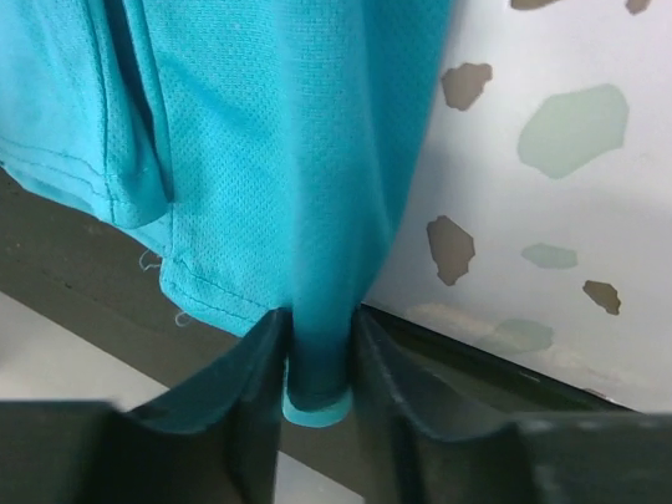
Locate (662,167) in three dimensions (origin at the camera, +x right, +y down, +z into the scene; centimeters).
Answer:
(5.9, -1.5, 9.0)

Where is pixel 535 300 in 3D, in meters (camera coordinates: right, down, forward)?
(0.048, 0.012, 0.120)

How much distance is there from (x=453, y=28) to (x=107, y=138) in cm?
8.9

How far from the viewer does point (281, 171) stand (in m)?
0.122

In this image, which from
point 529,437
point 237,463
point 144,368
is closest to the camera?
point 529,437

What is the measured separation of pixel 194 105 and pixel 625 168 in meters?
0.098

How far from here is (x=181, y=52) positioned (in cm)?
11.6

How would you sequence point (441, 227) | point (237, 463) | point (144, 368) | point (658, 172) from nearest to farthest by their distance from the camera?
point (237, 463)
point (658, 172)
point (441, 227)
point (144, 368)

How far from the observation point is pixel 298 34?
3.46 inches

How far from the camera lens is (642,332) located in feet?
0.363

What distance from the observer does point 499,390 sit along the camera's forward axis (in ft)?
0.467

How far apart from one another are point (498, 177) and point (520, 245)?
1.8 centimetres

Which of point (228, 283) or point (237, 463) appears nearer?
point (237, 463)

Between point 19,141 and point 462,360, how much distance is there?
0.549 ft

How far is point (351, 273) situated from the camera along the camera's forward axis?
0.394 feet

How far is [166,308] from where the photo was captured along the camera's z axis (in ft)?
0.680

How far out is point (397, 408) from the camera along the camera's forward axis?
7.4 centimetres

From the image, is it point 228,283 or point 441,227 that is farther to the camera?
point 228,283

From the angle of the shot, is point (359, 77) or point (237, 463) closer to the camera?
point (237, 463)

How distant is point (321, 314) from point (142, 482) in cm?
8.3

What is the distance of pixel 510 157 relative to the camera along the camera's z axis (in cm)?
10.2

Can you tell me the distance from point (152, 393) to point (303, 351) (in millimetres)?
177

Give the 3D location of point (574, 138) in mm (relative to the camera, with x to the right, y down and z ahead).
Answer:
(45, -21, 94)
